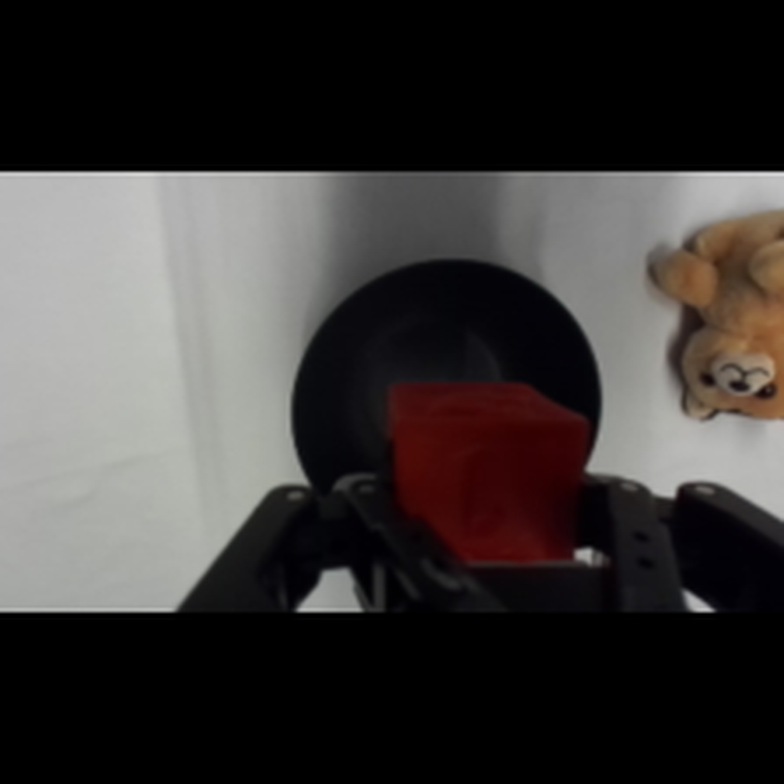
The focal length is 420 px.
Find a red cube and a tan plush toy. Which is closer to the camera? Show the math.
Red cube: at (484, 470), depth ≈ 11.8 cm
Tan plush toy: at (733, 316), depth ≈ 24.7 cm
Depths: 11.8 < 24.7
Closer: red cube
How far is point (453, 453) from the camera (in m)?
0.117
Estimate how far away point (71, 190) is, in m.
0.262
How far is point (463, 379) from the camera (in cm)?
29.3
